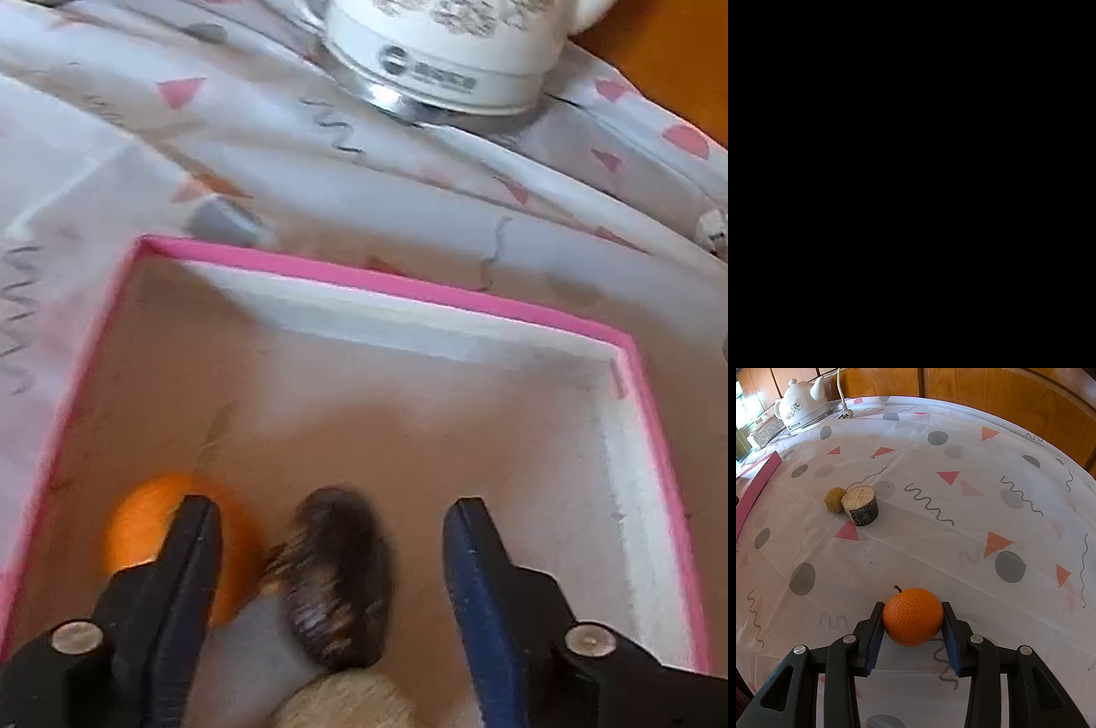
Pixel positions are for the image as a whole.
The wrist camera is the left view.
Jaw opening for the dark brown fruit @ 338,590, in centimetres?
3.0
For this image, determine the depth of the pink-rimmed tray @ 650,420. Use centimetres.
21.2
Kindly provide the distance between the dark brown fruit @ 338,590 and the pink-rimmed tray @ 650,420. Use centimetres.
13.7
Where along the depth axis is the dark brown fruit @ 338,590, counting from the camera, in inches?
5.4
